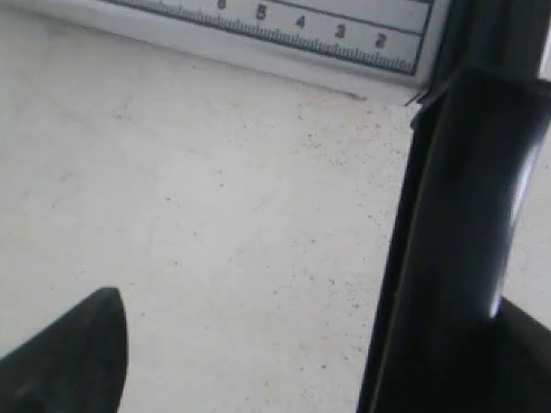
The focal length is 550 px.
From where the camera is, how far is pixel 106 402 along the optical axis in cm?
9.9

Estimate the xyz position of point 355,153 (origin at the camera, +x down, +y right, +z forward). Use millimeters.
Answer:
(-17, 25, 171)

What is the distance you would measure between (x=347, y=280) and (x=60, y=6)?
0.116 metres

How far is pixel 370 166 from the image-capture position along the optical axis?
0.171m

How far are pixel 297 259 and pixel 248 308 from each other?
22 mm

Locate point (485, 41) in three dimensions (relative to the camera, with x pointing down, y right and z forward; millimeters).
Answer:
(-31, 39, 100)

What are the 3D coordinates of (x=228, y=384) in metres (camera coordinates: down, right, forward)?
(0.057, -0.015, 0.180)

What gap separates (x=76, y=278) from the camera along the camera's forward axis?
18.4 centimetres

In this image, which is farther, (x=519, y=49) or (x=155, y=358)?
(x=155, y=358)

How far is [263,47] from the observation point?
0.458 feet

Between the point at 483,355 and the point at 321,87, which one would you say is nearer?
the point at 483,355

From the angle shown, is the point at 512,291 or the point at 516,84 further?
the point at 512,291

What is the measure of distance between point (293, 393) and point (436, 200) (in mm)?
103

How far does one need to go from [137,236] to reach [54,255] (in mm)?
29

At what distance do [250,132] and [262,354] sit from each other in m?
0.071

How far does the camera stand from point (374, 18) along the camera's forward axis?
0.131 meters

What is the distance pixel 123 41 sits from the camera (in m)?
0.178

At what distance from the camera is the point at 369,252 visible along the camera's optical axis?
17.3 cm

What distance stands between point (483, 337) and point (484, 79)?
0.045 metres

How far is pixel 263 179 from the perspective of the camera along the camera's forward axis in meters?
0.175

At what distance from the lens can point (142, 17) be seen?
14.2cm
